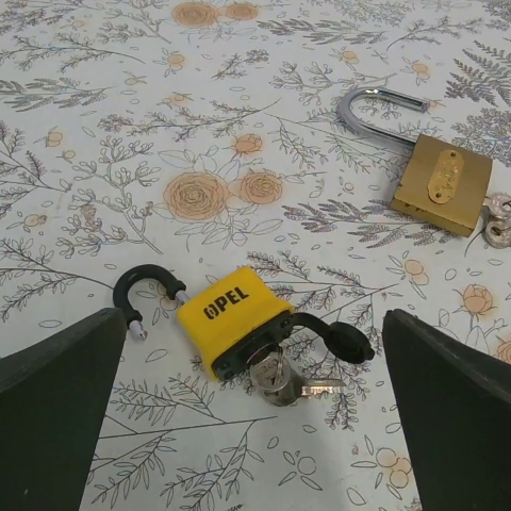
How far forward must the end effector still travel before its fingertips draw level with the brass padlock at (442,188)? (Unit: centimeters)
12.7 cm.
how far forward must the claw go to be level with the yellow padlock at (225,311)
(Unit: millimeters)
I'd say 37 mm.
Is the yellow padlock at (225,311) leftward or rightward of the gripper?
Left, no doubt.
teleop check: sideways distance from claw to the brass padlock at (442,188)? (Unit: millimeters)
Something like 111 mm to the right.
